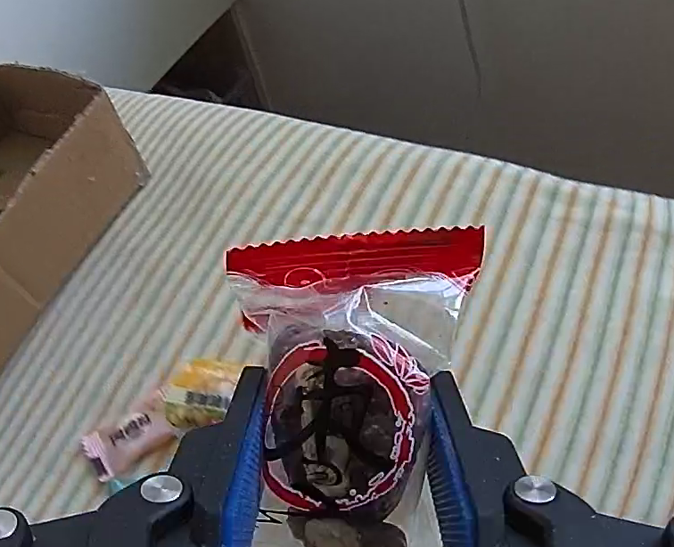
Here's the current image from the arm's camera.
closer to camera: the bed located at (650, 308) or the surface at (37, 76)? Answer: bed located at (650, 308)
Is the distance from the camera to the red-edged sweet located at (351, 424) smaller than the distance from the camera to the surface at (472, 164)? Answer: yes
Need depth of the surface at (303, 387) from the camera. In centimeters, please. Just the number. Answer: 10.2
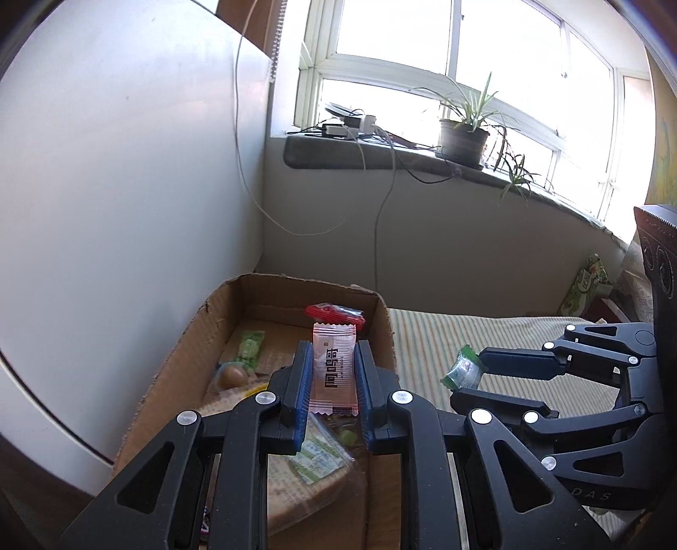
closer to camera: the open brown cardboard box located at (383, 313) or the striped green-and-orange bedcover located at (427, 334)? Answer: open brown cardboard box
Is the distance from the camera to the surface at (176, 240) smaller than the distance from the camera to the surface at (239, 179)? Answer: yes
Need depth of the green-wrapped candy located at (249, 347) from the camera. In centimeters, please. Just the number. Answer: 24.6
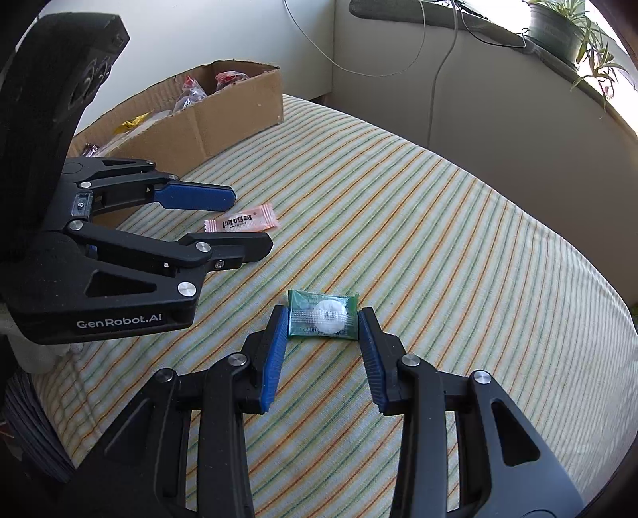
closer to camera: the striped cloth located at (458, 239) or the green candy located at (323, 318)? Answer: green candy
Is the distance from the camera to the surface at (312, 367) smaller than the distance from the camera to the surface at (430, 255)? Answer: yes
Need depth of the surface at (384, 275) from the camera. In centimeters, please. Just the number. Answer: 13.8
